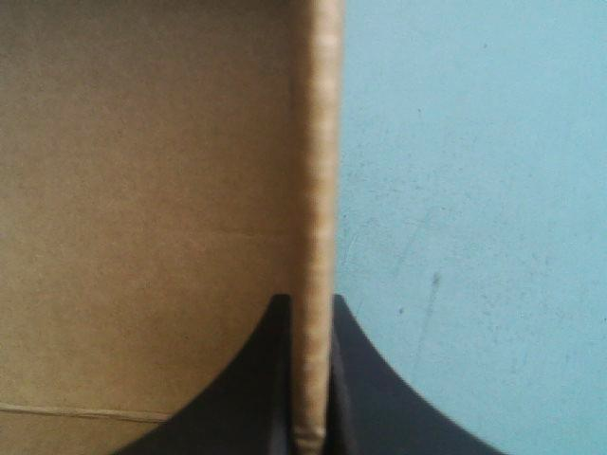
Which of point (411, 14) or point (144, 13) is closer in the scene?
point (144, 13)

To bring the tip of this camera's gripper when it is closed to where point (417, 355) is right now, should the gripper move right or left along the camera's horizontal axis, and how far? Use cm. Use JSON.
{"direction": "right", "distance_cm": 8.7}

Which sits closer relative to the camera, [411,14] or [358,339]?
[358,339]

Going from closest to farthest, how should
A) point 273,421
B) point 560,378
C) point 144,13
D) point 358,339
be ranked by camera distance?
point 273,421 → point 358,339 → point 144,13 → point 560,378

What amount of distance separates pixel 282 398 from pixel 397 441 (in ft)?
0.069

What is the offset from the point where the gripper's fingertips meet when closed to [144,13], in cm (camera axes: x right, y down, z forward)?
(-5.7, -10.0, 4.5)

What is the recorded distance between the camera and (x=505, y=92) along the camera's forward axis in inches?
16.12

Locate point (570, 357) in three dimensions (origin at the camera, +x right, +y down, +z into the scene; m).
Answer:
(0.204, 0.116, 0.359)

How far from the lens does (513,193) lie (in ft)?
1.275

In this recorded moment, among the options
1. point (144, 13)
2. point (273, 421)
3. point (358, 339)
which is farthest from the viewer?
point (144, 13)

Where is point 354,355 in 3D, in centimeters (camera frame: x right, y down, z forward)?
(1.0, 2.9, 8.9)

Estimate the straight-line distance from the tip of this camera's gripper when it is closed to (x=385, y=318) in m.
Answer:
0.258

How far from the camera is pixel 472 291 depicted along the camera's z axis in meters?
0.371

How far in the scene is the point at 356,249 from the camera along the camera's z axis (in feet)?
1.241

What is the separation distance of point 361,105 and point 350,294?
6.37 inches

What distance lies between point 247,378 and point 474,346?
0.324 m

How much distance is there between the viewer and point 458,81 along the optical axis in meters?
0.412

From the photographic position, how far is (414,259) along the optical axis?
1.235ft

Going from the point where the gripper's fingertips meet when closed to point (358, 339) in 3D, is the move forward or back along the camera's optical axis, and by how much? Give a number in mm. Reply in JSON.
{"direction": "back", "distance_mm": 28}

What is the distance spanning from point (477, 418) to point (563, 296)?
0.116 meters

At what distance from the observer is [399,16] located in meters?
0.427

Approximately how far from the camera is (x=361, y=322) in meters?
0.365

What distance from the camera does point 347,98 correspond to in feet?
1.340

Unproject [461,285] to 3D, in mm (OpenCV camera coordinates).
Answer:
(126, 64, 372)

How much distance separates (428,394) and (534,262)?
134 mm

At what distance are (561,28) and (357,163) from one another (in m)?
0.224
